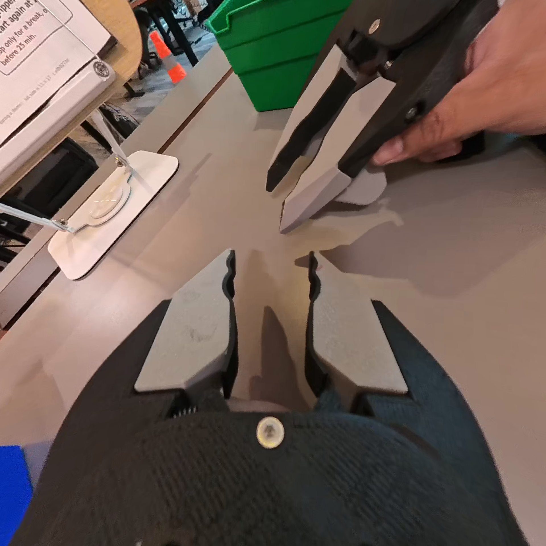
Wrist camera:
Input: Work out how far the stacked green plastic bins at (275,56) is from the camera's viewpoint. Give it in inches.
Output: I'd estimate 9.7 inches.
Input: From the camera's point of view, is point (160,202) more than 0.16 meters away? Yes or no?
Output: Yes.
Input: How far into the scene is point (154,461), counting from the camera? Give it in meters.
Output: Roughly 0.045 meters from the viewpoint.
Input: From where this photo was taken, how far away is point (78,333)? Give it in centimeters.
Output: Estimated at 25.3 centimeters.
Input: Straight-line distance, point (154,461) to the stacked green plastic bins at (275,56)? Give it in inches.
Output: About 13.3 inches.
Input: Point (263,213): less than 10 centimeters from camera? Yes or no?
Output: No.
